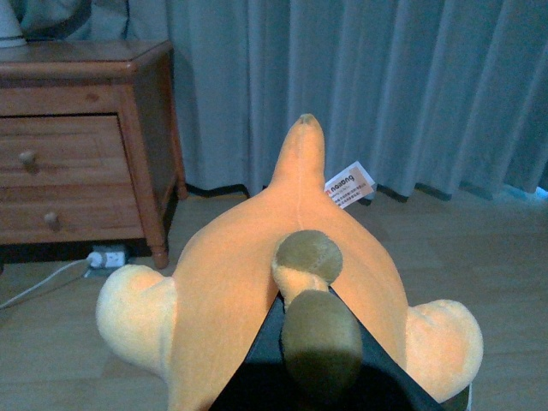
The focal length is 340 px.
Q: the depth at pixel (228, 72)? Tell me briefly.
A: About 101.1 cm.
Q: Range to pixel (85, 170)? Tell me briefly.
A: Approximately 71.1 cm.
Q: What is the true 3D distance from pixel (228, 72) to pixel (313, 313)? Tell me briefly.
A: It's about 104.3 cm.
